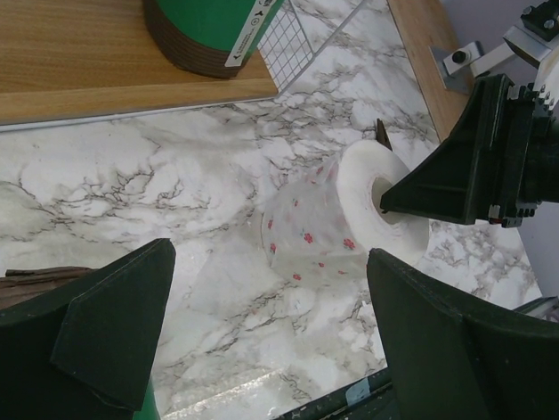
[request] How far back from the lens is the spot at column 539, row 304 in cm? Answer in JSON.
[reply] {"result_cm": 65}
[request] How far away from the viewer does the spot at column 28, row 38 sit in cm? Answer in JSON.
[reply] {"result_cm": 27}
[request] Say the depth of the spot at column 52, row 256. (Unit: cm) Answer in JSON.
[reply] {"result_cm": 24}
[request] Is the gap between the camera and the spot at column 55, row 385 smaller than 10 cm? Answer in JSON.
[reply] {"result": true}
[request] Could you estimate how far the spot at column 386, row 178 is from the camera in cm? Answer in JSON.
[reply] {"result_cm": 30}
[request] how far away is the spot at column 495, row 89 from the camera in this shot
(Unit: cm) Answer in JSON.
[reply] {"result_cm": 22}
[request] Please report the distance between the lens and the spot at column 247, row 366. (Unit: cm) Answer in JSON.
[reply] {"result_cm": 30}
